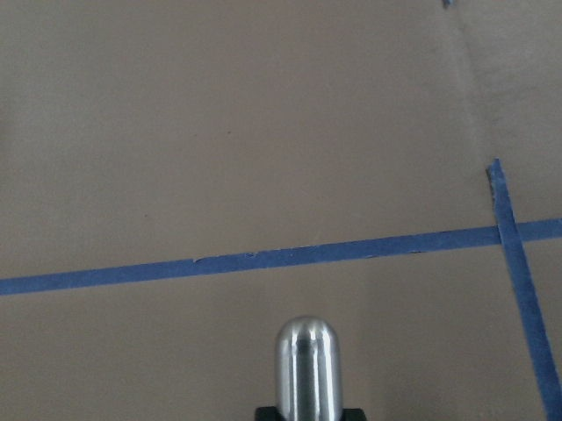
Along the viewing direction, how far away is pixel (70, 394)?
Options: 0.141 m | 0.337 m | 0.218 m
0.218 m
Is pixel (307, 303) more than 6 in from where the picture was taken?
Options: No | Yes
Yes
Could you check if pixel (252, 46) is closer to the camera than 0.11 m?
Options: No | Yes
No
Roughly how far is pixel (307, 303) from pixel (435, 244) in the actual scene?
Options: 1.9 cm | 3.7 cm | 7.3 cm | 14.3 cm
7.3 cm
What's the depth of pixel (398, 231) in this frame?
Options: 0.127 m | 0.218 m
0.218 m
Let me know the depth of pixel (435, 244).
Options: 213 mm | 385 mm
213 mm
